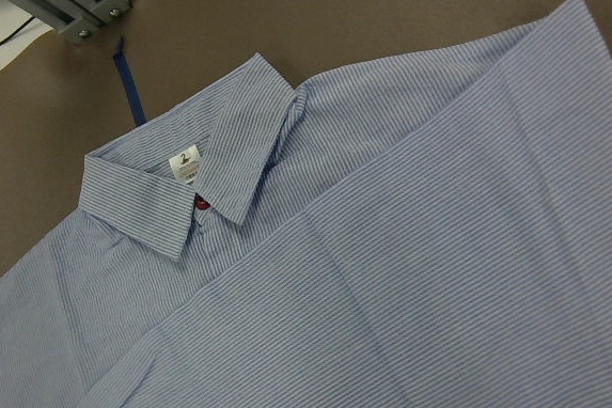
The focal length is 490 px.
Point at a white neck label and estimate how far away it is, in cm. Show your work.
Location: (182, 160)
Edges: (174, 175), (200, 159)
Size in pixels = sqrt((200 - 174)**2 + (175 - 159)**2) = 31 px
Real size ~ 2.4 cm
Depth = focal length * real size / size in pixels = 490 * 2.4 / 31 = 37.9 cm
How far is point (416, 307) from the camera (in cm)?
29.5
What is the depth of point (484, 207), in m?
0.288
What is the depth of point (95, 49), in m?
0.419
